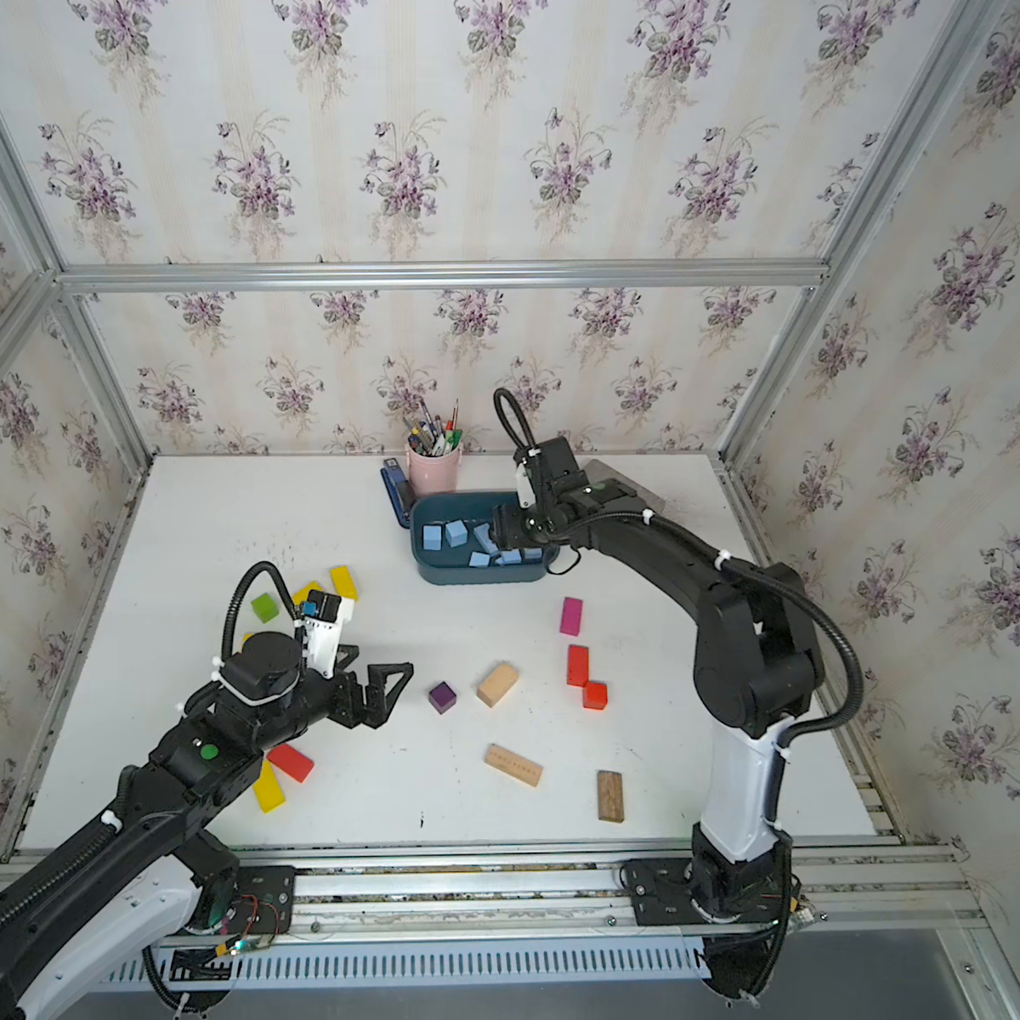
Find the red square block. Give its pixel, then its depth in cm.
(595, 694), 90.2 cm
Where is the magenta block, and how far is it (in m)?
(571, 610), 1.002 m
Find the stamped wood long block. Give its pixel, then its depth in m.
(500, 758), 0.844 m
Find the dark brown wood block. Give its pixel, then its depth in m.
(609, 784), 0.826 m
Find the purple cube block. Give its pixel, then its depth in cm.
(441, 696), 89.0 cm
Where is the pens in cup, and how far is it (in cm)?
(432, 439), 112.5 cm
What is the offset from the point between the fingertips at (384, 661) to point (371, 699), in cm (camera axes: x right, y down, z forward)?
-0.8, 1.8, -9.9
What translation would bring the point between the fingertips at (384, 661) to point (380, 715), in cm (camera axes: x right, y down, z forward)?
0.1, 3.5, -9.7
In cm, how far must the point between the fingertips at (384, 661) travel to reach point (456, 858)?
26.8
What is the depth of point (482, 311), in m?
1.049
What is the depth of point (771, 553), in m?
1.144
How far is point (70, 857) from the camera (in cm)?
46.9
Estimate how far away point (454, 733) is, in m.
0.881
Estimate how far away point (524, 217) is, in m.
0.935
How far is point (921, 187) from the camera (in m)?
0.827
